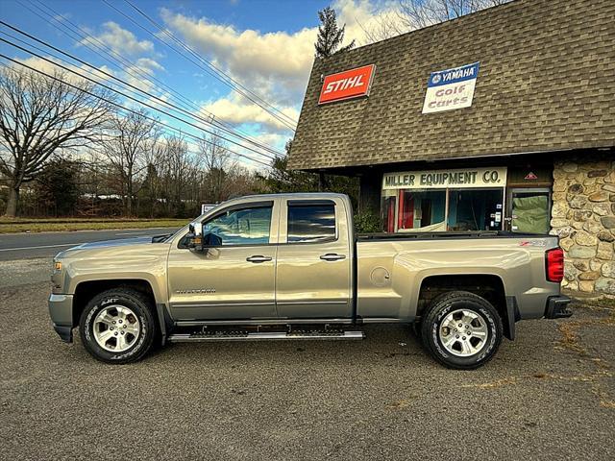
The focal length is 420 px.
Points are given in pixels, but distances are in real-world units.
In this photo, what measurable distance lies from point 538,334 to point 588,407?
216cm

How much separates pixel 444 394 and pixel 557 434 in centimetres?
95

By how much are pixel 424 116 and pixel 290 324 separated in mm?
7550

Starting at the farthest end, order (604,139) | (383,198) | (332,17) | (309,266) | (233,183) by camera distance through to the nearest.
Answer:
(233,183) > (332,17) > (383,198) > (604,139) > (309,266)

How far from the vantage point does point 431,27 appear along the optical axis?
37.1 feet

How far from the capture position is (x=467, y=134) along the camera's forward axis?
30.9ft

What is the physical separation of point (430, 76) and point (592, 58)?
3.53 meters

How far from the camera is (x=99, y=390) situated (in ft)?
13.0

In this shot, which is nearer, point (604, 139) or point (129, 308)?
point (129, 308)

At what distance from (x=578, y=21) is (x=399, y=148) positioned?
14.4 feet

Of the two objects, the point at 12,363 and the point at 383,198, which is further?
the point at 383,198

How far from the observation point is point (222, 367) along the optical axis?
454 cm

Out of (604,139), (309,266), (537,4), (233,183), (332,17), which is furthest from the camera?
(233,183)

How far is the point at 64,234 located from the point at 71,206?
20.7 m

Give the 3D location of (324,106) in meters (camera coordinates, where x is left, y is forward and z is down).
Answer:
(-0.51, 12.80, -3.81)

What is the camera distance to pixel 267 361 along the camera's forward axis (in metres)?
4.69

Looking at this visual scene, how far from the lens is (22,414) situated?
3498mm

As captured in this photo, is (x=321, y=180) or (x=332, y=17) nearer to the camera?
(x=321, y=180)

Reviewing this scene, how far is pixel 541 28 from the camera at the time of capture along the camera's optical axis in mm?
9125

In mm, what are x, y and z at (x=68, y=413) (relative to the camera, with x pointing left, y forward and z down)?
(2018, 3531, 1547)

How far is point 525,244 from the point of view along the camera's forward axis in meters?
4.45

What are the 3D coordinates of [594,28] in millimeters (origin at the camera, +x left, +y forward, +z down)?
(-5700, 8305, -4019)

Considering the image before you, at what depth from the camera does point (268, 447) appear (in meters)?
3.04
